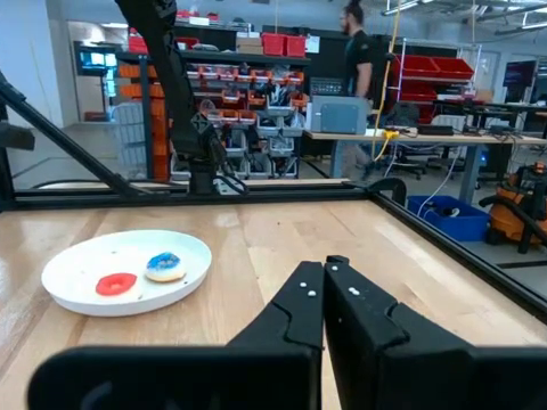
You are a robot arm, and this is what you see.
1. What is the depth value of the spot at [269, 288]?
It's about 44.6 cm away.
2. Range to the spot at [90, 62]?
I'd say 440.1 cm.
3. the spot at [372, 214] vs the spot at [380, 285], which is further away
I think the spot at [372, 214].
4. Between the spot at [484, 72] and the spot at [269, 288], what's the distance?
Somewhere around 516.1 cm.
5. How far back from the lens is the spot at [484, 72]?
It's about 450.6 cm away.
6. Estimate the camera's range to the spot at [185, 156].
Approximately 72.2 cm.
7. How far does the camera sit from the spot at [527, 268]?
About 207.2 cm.
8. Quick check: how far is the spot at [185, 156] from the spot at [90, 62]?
It's about 447.5 cm.
